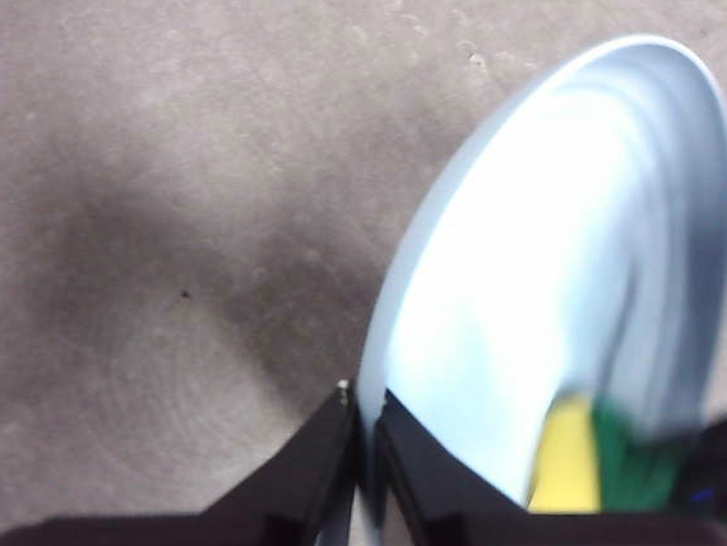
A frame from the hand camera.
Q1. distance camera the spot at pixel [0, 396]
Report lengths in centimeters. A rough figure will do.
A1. 24 centimeters

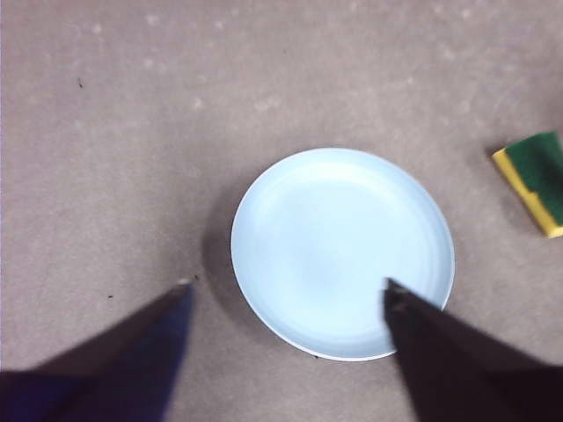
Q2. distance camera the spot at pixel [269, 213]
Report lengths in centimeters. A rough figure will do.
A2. 39 centimeters

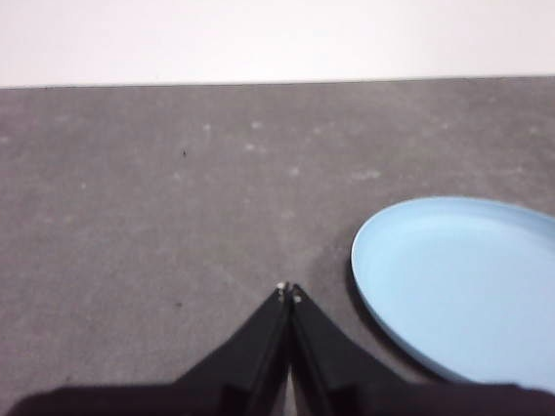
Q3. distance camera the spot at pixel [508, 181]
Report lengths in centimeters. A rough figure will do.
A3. 48 centimeters

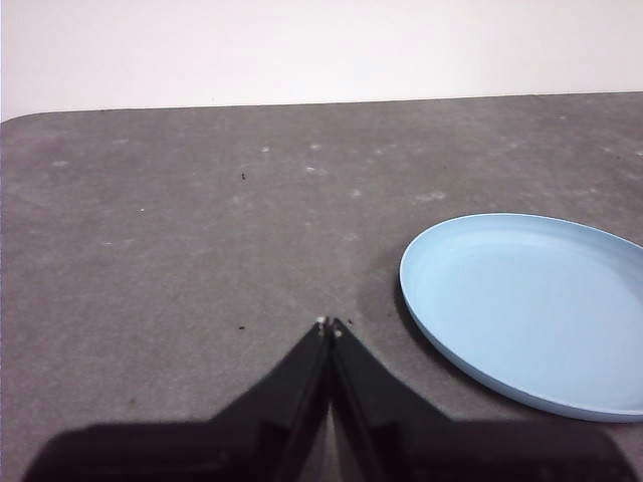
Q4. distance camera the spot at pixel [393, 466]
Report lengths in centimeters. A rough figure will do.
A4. 6 centimeters

